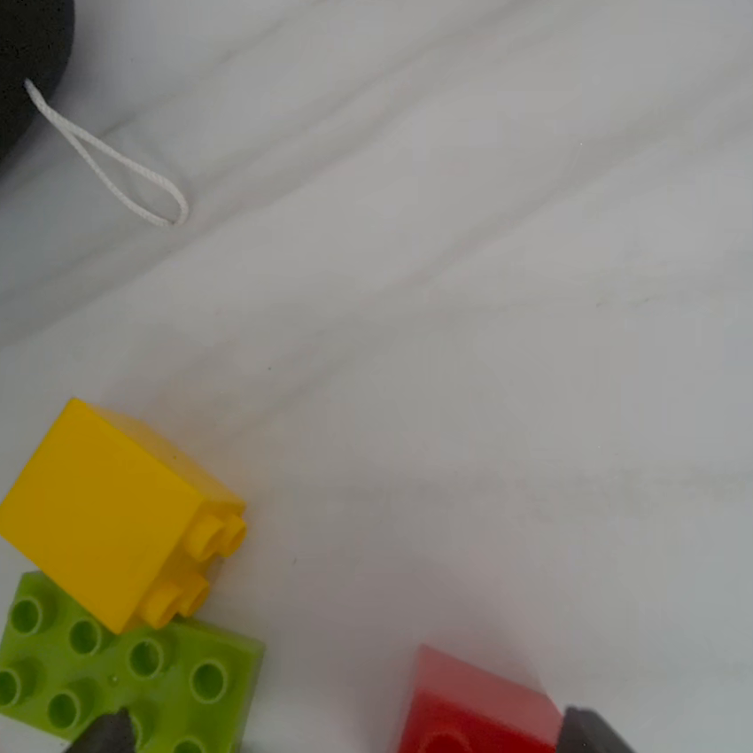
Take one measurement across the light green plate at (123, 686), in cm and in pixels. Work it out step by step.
Actual size ≈ 6.4 cm
Edge pixels: (1, 640), (245, 722)
Size in the image = √((245 - 1)² + (722 - 640)²) = 257 px
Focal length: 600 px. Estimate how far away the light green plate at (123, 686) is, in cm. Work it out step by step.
Distance = focal length × actual size / size in the image = 600 × 6.4 / 257 = 14.9 cm
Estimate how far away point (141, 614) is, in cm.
12.6
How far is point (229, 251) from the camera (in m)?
0.17
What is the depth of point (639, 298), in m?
0.15
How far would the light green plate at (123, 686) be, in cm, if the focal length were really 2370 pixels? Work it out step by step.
Distance = focal length × actual size / size in the image = 2370 × 6.4 / 257 = 59.0 cm
